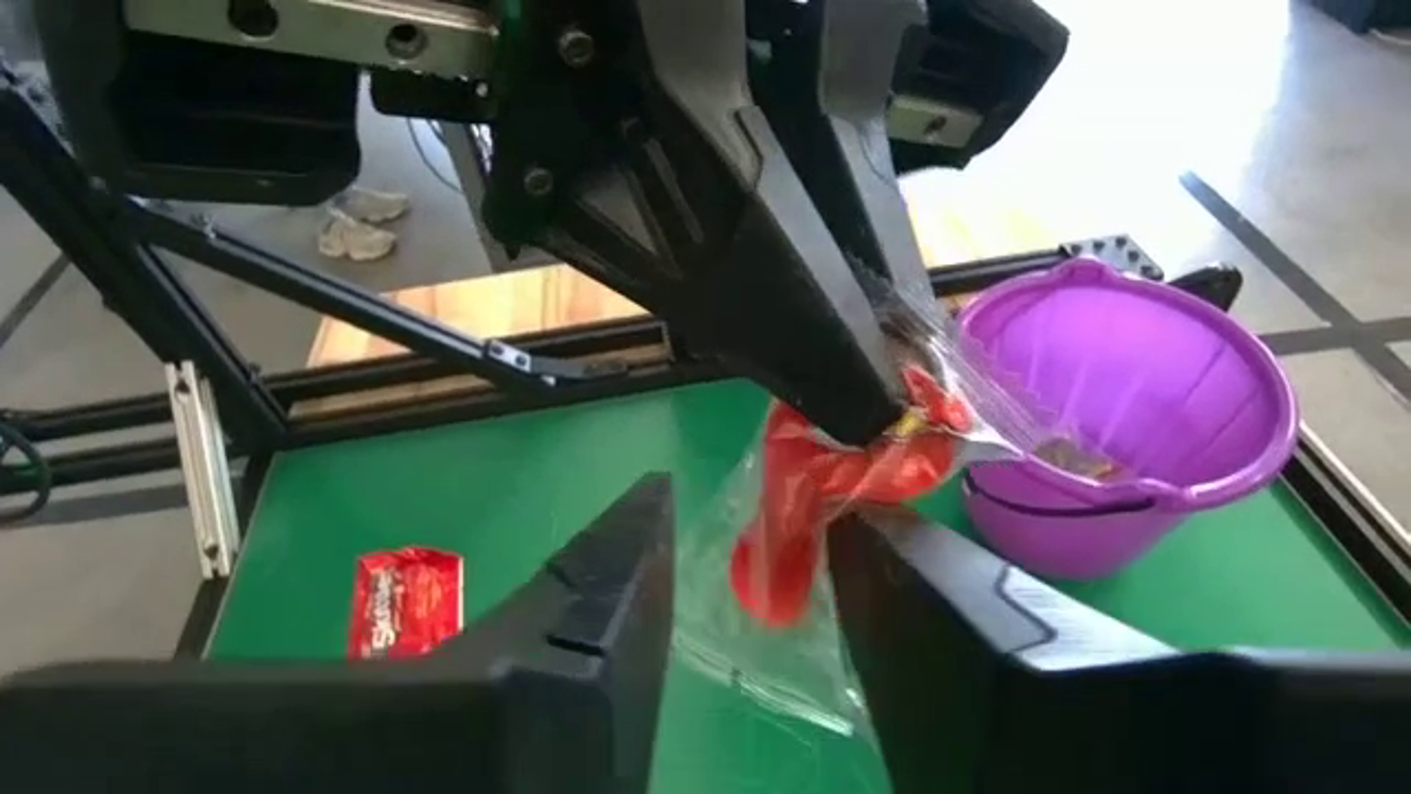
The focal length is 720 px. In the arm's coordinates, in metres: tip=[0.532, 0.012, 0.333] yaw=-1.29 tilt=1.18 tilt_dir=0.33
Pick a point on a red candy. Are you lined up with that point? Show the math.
Red candy: pixel (827, 497)
Where the gripper would land, going straight down: (769, 515)
Offset right in the picture ≈ 0.009 m
Offset up in the picture ≈ -0.002 m
Picture right, in the arm's axes = (cos(yaw), sin(yaw)) = (cos(-1.29), sin(-1.29)) = (0.277, -0.961)
Picture up, in the arm's axes = (-sin(yaw), cos(yaw)) = (0.961, 0.277)
Move = offset right × picture right + offset up × picture up = 0.009 × (0.277, -0.961) + (-0.002) × (0.961, 0.277) = (0.001, -0.009) m
Goal = tip + move = (0.532, 0.012) + (0.001, -0.009) = (0.533, 0.003) m
Length of the move = √(0.001² + (-0.009)²) = 0.009 m
Lined up (within 0.02 m)? 0.009 < 0.02, so yes
